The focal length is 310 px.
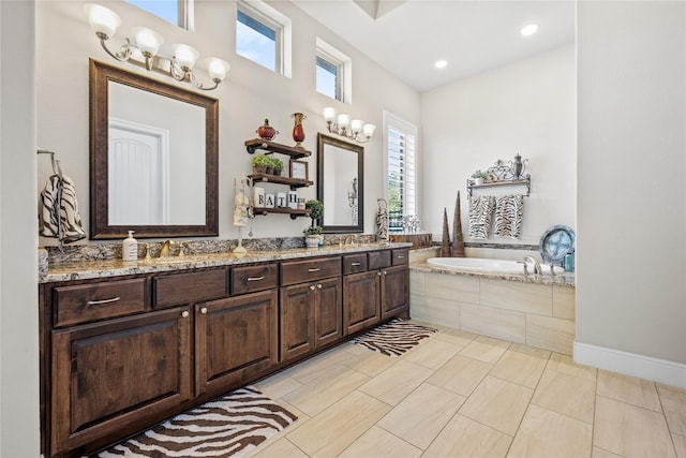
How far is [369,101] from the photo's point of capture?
381 centimetres

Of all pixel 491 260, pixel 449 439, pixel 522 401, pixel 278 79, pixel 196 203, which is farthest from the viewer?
pixel 491 260

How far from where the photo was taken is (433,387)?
2027 millimetres

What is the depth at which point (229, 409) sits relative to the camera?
1808 millimetres

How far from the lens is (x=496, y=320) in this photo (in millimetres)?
2934

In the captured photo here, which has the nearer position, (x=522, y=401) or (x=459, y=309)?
(x=522, y=401)

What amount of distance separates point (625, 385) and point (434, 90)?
409 centimetres

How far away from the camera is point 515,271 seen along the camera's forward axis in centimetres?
337

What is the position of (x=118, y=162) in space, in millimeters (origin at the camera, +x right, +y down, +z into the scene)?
(-1379, -408, 1896)

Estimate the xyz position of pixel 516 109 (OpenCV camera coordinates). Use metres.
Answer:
(2.23, -1.53, 3.97)

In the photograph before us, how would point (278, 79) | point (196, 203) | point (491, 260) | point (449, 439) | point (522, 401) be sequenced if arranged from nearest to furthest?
point (449, 439) → point (522, 401) → point (196, 203) → point (278, 79) → point (491, 260)

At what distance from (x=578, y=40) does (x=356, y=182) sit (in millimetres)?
2265

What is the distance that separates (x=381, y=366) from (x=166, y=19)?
2920 millimetres

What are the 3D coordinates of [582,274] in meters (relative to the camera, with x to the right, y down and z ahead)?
(1.87, 0.35, 2.41)

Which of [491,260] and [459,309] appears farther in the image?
[491,260]

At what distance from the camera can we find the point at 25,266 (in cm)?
95

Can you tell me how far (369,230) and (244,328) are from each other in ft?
7.14

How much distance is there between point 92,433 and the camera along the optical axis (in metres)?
1.39

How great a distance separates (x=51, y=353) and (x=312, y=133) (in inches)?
99.3

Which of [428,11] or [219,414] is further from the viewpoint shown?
[428,11]

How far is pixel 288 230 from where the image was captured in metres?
2.90

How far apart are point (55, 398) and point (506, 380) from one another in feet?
8.19

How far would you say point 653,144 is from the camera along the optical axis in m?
2.14
